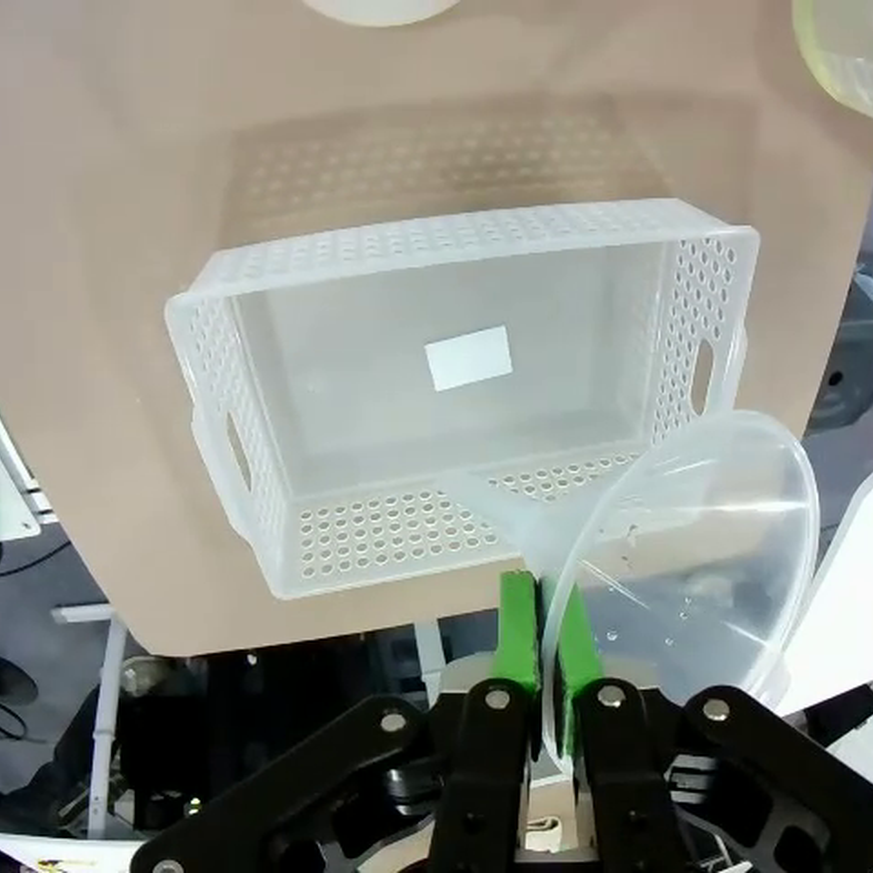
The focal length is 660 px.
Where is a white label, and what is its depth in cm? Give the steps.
Position in the image: (468, 359)
Edge pixels: (429, 368), (509, 348)
Size in the image = √((509 - 429)² + (368 - 348)²) = 82 px
True size ≈ 5.1 cm
Distance = focal length × true size / size in the image = 660 × 5.1 / 82 = 41.0 cm
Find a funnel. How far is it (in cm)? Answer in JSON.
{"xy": [686, 550], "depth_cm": 17.6}
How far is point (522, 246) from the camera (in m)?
0.286
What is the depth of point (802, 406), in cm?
51.2
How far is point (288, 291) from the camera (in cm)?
34.3
